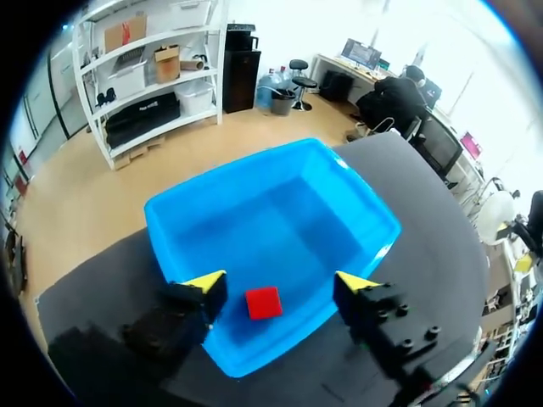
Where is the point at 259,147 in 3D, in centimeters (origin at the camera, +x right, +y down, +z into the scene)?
(-16.8, -49.9, 141.2)

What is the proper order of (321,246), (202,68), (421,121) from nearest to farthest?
(321,246) → (202,68) → (421,121)

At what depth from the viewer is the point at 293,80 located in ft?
5.447

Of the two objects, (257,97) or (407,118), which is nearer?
(407,118)

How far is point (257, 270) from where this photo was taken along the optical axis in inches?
7.52

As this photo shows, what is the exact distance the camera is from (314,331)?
0.163 metres

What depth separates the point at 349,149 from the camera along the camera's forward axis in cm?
36.2

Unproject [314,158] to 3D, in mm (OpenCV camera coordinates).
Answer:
(49, -69, 243)

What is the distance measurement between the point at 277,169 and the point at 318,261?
0.127m

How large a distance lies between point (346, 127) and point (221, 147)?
4.980 ft

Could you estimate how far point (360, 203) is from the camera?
0.686 ft

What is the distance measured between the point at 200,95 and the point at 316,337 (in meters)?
1.644

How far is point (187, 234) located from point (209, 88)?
5.064 ft

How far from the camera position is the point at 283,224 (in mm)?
228

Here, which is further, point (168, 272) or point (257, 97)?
point (257, 97)

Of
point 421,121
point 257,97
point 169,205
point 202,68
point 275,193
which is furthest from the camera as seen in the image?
point 257,97

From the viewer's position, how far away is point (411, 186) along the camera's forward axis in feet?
1.148

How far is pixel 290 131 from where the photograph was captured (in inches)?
63.68

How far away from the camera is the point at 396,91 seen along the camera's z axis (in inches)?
43.17

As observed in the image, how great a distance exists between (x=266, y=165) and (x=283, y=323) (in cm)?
17.8

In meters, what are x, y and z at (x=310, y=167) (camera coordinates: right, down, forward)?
(0.046, -0.059, 0.256)

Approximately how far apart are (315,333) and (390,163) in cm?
41.1

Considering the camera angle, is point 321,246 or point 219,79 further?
point 219,79
